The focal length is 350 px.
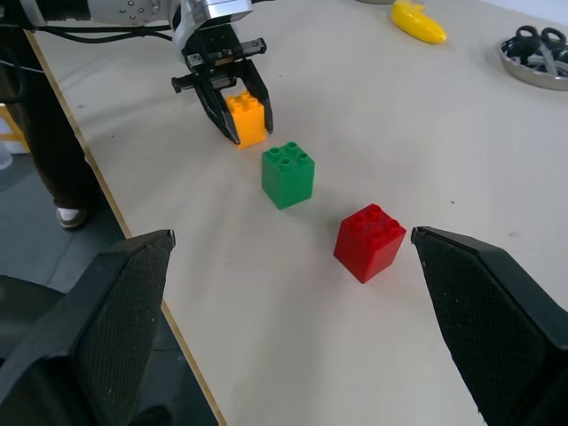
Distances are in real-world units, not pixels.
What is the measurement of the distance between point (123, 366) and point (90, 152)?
322 mm

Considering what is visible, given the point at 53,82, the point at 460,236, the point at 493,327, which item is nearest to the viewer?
the point at 493,327

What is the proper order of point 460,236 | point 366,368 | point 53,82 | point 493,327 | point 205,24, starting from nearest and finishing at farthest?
point 493,327 → point 460,236 → point 366,368 → point 205,24 → point 53,82

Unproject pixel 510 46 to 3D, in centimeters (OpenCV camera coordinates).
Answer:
(33.4, -23.5, 50.0)

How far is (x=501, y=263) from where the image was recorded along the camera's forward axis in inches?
2.83

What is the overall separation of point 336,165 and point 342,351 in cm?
17.7

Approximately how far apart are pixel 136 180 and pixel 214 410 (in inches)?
8.04

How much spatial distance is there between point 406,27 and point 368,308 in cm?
52.3

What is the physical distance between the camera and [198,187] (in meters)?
0.31

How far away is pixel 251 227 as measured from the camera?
11.03 inches

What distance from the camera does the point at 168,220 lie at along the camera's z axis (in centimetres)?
28.2

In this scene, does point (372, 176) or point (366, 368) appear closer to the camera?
point (366, 368)

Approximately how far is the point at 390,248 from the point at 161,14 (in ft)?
1.01

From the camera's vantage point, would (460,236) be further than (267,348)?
No

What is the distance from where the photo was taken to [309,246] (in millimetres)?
270

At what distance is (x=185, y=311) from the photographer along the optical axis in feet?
0.75

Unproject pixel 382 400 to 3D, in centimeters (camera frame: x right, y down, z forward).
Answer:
(5.9, 10.8, 19.7)

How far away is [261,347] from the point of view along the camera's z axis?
0.22 metres

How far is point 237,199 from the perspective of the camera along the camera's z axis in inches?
11.88

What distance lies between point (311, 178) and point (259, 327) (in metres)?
0.13

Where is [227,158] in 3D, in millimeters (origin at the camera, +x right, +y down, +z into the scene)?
(-48, -50, 337)

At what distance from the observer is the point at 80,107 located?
0.39 metres

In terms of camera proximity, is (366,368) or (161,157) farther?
(161,157)
